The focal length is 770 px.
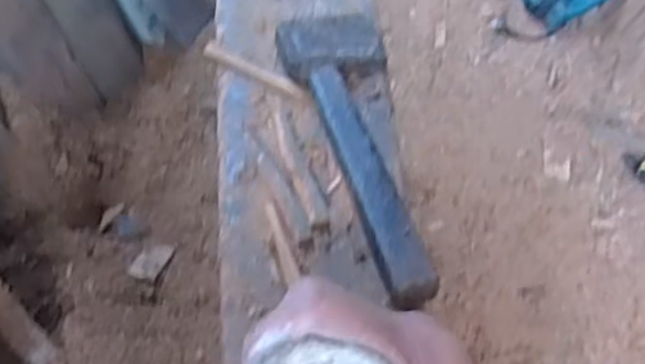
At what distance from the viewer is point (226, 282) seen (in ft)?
2.280

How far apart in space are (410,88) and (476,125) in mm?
149

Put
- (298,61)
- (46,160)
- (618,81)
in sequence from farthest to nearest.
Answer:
(618,81), (46,160), (298,61)

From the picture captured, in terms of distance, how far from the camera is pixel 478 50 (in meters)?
1.592

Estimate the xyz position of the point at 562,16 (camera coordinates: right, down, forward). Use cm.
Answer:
(50.1, -34.7, 161.2)

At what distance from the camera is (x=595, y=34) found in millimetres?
1612

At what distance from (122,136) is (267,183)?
2.332ft

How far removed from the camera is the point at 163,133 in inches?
54.74

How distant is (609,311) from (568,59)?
0.548m

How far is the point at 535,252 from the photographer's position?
1.375 metres

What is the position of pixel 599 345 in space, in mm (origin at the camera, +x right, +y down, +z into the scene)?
(459, 270, 1290)

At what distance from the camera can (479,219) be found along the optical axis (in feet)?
4.635

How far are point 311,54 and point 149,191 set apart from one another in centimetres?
63.5

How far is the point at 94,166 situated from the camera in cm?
132.7

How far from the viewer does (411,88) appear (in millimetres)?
1536

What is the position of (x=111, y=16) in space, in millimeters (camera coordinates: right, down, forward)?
(-383, -300, 1371)

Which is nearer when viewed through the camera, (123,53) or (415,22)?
(123,53)

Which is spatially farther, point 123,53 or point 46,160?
point 123,53

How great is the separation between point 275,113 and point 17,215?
0.588 m

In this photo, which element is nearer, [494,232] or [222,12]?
[222,12]

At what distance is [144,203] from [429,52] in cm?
66.0

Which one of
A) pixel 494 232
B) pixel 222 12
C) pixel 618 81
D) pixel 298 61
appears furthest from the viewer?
pixel 618 81

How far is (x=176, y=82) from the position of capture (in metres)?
1.457
